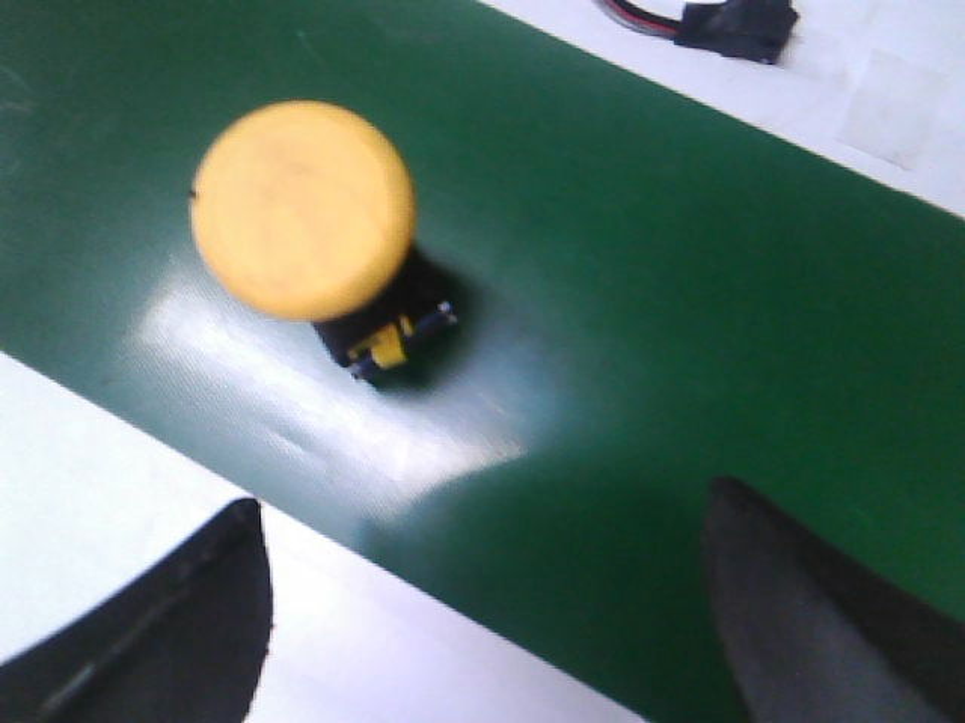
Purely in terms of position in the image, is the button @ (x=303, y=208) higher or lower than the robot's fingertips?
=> higher
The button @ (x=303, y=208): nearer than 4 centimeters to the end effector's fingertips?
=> no
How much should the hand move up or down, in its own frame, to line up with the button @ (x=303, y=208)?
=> up 5.0 centimeters
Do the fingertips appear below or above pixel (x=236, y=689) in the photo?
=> above
